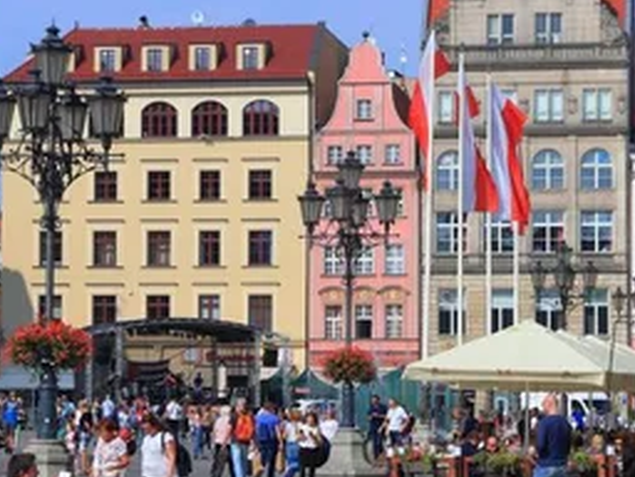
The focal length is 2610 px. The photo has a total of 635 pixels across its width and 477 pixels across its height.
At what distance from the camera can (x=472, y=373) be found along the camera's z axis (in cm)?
3619

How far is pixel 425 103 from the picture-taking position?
162ft

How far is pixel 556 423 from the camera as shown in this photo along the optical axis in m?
28.5

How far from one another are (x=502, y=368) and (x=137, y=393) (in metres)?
44.0

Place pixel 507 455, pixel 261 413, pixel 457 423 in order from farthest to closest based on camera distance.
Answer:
pixel 457 423
pixel 261 413
pixel 507 455

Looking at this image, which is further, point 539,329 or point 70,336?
point 539,329

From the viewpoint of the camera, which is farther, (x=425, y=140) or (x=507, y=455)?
(x=425, y=140)

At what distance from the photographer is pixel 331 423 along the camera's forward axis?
51397 millimetres

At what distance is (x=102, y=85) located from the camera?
2885cm

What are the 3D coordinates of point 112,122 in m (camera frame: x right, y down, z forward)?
(-2.23, -1.25, 28.42)

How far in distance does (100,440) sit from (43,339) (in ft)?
4.57

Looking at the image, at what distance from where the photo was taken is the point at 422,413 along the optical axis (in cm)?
7366

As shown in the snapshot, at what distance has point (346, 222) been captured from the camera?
40.4 meters

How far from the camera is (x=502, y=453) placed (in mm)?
36677

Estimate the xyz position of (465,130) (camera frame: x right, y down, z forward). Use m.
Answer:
(2.86, -2.09, 50.79)

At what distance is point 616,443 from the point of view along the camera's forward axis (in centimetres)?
3832

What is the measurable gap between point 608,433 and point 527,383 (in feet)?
10.4

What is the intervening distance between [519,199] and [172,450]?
2379 centimetres

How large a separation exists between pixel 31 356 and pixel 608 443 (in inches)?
529

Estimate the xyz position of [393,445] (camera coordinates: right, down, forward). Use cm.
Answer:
(141, 387, 4875)

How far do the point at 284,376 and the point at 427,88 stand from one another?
1034 inches

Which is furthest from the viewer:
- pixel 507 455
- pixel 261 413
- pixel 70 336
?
pixel 261 413
